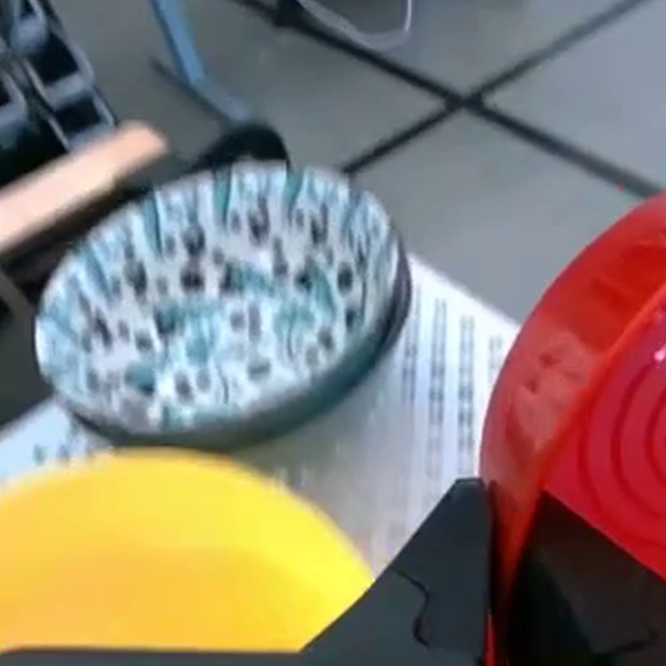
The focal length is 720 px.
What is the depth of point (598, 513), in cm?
13.8
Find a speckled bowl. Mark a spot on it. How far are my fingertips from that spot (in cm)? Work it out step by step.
Where the fingertips would meet: at (484, 505), depth ≈ 10.9 cm
Speckled bowl: at (216, 314), depth ≈ 27.9 cm
Forward = object depth − fingertip depth = 27.9 − 10.9 = 17.0 cm
Right of the fingertips ≈ -8.8 cm
Down from the fingertips ≈ -4.5 cm
Straight-line distance = √(forward² + right² + down²) = √(17.0² + (-8.8)² + (-4.5)²) = 19.7 cm
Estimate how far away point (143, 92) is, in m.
2.522
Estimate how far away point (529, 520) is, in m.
0.083
